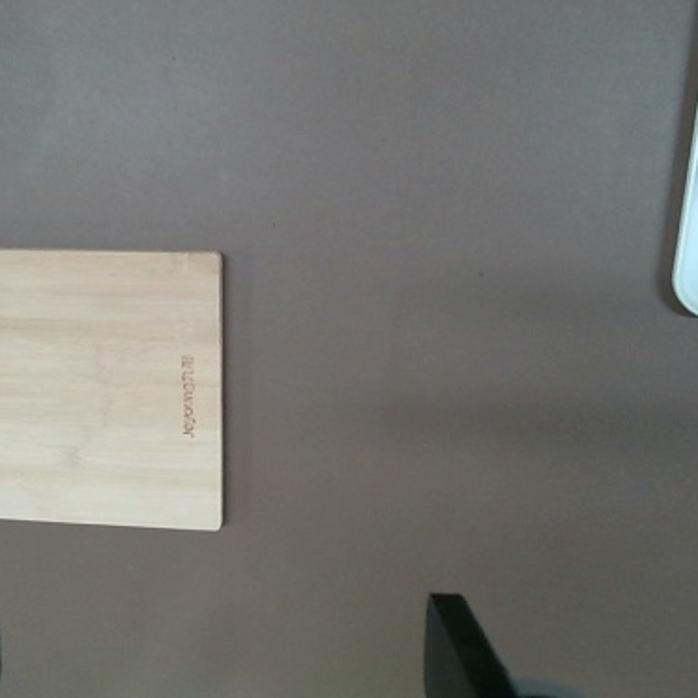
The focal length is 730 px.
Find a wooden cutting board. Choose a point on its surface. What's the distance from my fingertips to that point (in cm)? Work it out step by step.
Where the fingertips would meet: at (212, 634), depth ~ 16.4 cm
Wooden cutting board: at (72, 365), depth ~ 60.4 cm
Forward = object depth - fingertip depth = 60.4 - 16.4 = 44.0 cm
Right of the fingertips ~ -14.5 cm
Down from the fingertips ~ -5.7 cm
Distance = sqrt(forward**2 + right**2 + down**2) = sqrt(44.0**2 + (-14.5)**2 + (-5.7)**2) = 46.7 cm
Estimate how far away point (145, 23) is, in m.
0.547
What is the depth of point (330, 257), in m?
0.578
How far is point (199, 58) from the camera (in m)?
0.550
